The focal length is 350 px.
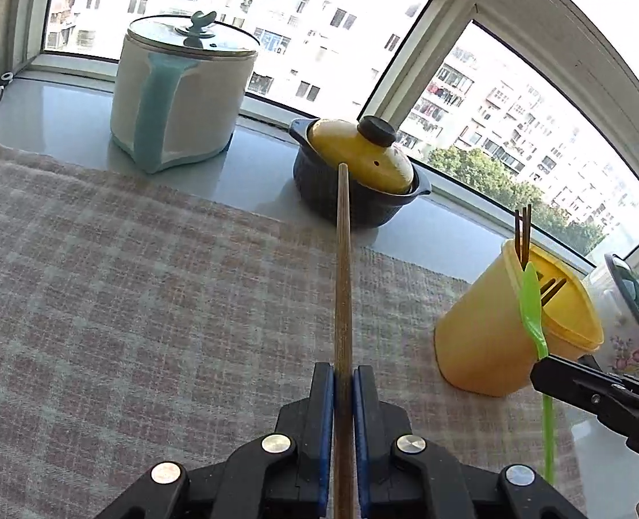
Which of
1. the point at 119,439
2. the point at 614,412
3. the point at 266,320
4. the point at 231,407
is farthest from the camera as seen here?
the point at 266,320

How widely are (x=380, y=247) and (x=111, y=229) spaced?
0.32m

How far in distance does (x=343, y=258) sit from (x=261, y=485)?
0.337ft

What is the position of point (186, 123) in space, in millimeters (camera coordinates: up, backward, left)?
(148, -343, 144)

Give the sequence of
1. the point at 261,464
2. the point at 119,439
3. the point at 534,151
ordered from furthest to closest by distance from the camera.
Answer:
1. the point at 534,151
2. the point at 119,439
3. the point at 261,464

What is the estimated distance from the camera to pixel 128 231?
30.5cm

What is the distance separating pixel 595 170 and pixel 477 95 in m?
0.36

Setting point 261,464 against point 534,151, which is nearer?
point 261,464

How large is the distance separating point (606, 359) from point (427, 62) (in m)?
0.57

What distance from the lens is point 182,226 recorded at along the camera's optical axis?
1.102 feet

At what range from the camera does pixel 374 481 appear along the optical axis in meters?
0.07

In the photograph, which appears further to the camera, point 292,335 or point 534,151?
point 534,151

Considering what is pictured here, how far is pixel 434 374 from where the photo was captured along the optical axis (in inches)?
13.43

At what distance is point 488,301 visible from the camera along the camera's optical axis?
300 mm

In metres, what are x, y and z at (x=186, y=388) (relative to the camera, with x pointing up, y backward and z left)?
(-0.094, -0.238, 0.100)

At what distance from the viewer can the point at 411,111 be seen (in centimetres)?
56.1

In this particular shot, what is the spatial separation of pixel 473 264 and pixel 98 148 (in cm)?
56.5

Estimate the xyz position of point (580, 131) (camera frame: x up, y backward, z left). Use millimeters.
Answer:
(273, -538, -518)

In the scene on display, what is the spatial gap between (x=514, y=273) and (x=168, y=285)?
0.30 meters

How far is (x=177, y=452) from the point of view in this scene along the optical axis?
0.20m

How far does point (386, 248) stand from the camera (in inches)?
17.90

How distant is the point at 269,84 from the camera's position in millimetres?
535

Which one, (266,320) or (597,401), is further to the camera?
(266,320)
